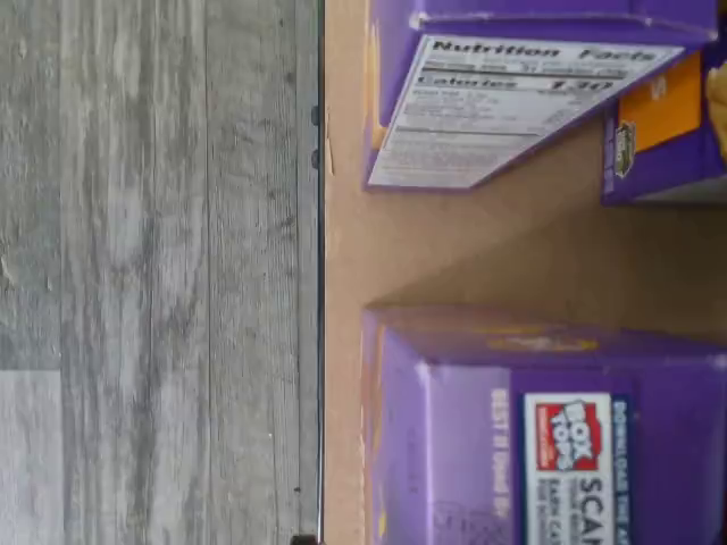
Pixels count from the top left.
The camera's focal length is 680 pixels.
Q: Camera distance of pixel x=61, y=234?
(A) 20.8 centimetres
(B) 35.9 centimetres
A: B
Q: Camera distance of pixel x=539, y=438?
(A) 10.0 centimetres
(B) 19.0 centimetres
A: A
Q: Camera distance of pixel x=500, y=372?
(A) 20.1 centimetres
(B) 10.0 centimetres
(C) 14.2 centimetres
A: B
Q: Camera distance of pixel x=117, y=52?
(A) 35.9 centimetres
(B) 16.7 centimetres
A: A
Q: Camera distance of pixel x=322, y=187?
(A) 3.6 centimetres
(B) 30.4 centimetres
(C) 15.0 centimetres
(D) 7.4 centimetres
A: B
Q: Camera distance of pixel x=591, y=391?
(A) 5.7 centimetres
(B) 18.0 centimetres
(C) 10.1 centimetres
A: C
